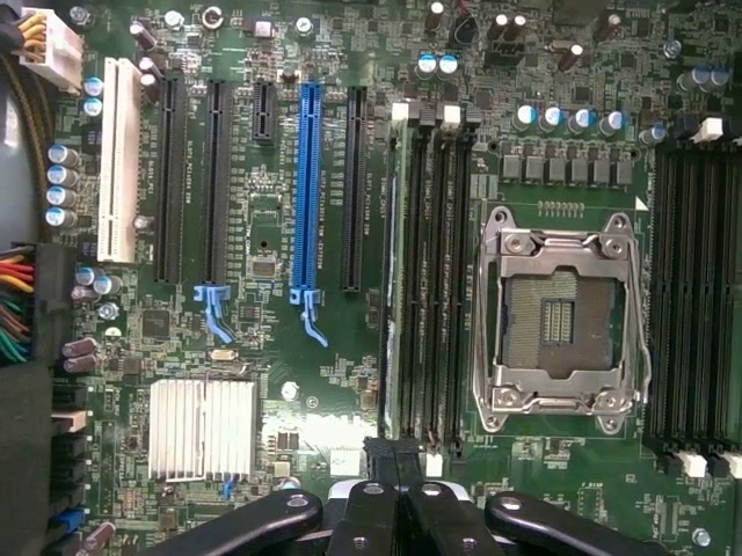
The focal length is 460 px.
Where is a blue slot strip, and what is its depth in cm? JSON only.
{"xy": [303, 292], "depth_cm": 19.9}
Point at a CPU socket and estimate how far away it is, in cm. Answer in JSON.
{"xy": [558, 307], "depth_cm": 20.9}
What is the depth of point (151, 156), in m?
0.205
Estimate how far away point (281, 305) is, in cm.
20.7
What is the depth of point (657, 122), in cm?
21.2
